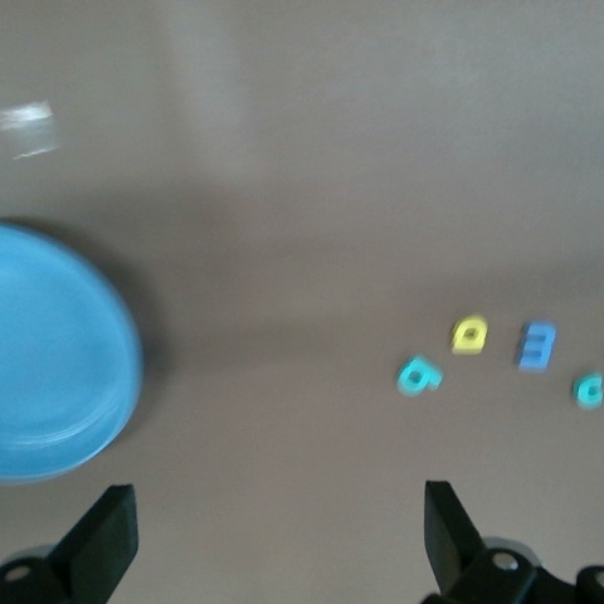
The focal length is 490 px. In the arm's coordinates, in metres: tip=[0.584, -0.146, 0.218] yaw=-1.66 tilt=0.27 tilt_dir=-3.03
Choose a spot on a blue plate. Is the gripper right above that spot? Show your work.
Blue plate: pixel (13, 354)
Where the gripper would land: (282, 292)
Error right in the image ~ -0.204 m
Error up in the image ~ -0.038 m
Image right, in the arm's axes = (cos(yaw), sin(yaw)) = (cos(-1.66), sin(-1.66)) = (-0.089, -0.996)
Image up, in the arm's axes = (-sin(yaw), cos(yaw)) = (0.996, -0.089)
Move = error right * image right + error up * image up = -0.204 * (-0.089, -0.996) + (-0.038) * (0.996, -0.089) = (-0.020, 0.207) m
Goal = tip + move = (0.584, -0.146) + (-0.020, 0.207) = (0.564, 0.061) m
Length of the move = sqrt((-0.020)**2 + 0.207**2) = 0.208 m
Lined up (within 0.02 m)? 0.208 >= 0.02, so no
